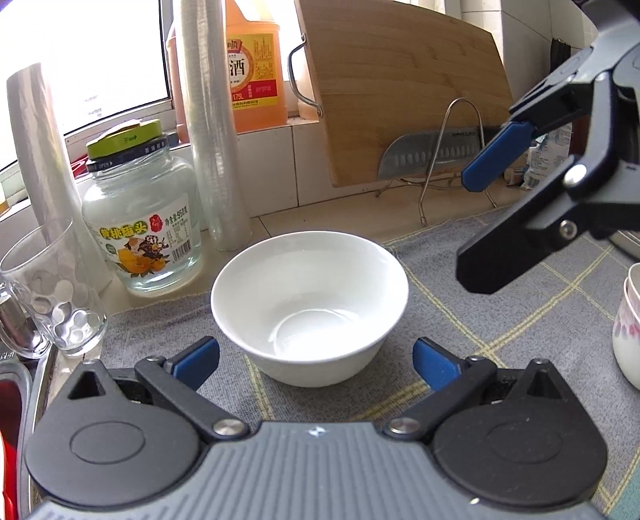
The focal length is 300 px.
Prompt: Give me the range from the camera to the spot at pixel (x=465, y=303).
Response: Around 22 centimeters.

Prompt: the grey checked mat at (x=460, y=320) further from lens than the spot at pixel (x=370, y=147)
Response: No.

Prompt: What's the as-the-crow-flies distance from the spot at pixel (x=344, y=72) to the cutting board at (x=400, y=88)?
Response: I get 7 centimeters.

Prompt: the camera and the cutting board at (x=400, y=88) more than 50 centimeters apart?
Response: No.

Prompt: I need to know which is nearer the camera, the knife at (x=410, y=155) or the spot at pixel (x=478, y=185).
Response: The spot at pixel (x=478, y=185) is the nearer one.

Prompt: From where the camera is, is the spot at pixel (x=503, y=323) the more distant one compared to the spot at pixel (x=344, y=72)?
Response: No.

Prompt: Looking at this photo, is the spot at pixel (x=398, y=311) farther from the camera than the spot at pixel (x=290, y=18)?
Response: No.

